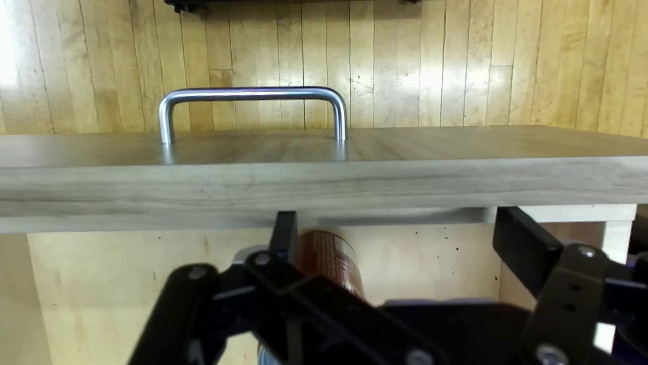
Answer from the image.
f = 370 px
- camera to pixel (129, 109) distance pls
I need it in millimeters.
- 955mm
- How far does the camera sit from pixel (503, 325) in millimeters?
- 90mm
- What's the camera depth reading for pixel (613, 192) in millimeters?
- 150mm
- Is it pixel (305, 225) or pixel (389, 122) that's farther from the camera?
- Pixel (389, 122)
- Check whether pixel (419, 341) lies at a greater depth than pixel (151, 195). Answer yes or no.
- No
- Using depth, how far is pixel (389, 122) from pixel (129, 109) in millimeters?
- 674mm
